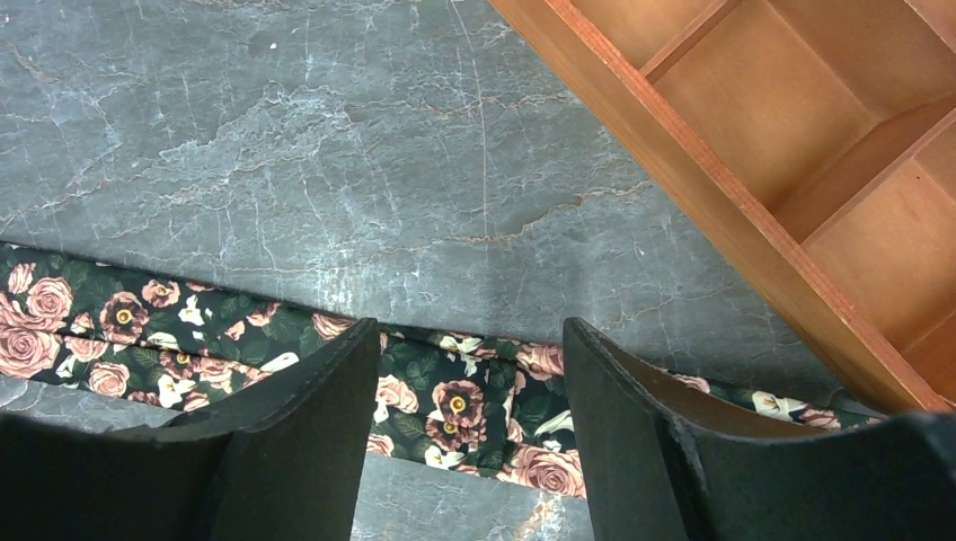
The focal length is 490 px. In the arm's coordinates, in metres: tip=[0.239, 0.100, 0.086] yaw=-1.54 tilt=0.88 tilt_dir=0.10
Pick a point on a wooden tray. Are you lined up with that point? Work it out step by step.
Wooden tray: pixel (775, 102)
Where the gripper would land if it went straight down: (485, 306)
Gap right in the image ≈ 0.128 m
Gap up in the image ≈ 0.092 m
Image right, in the arm's axes = (cos(yaw), sin(yaw)) = (cos(-1.54), sin(-1.54)) = (0.031, -1.000)
Image up, in the arm's axes = (-sin(yaw), cos(yaw)) = (1.000, 0.031)
Move = gap right · image right + gap up · image up = 0.128 · (0.031, -1.000) + 0.092 · (1.000, 0.031) = (0.096, -0.125) m
Target = tip + move = (0.239, 0.100) + (0.096, -0.125) = (0.335, -0.025) m
Distance to move = √(0.096² + (-0.125)²) = 0.158 m
Lined up (within 0.02 m)? 0.158 ≥ 0.02, so no
